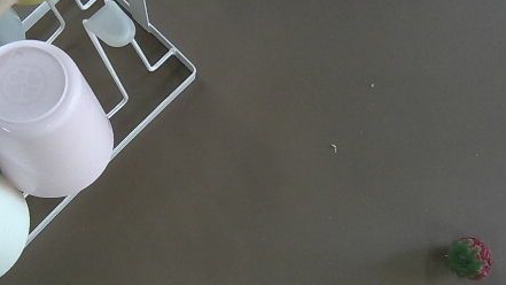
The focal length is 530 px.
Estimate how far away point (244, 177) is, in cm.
43.1
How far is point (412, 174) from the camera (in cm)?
43.7
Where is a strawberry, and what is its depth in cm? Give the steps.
Position in the image: (469, 255)
Edges: (469, 237), (469, 278)
Size in the image = 278 − 237 = 41 px
True size ≈ 3.1 cm
Distance = focal length × true size ÷ size in the image = 530 × 3.1 ÷ 41 = 40.1 cm
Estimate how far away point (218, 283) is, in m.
0.416
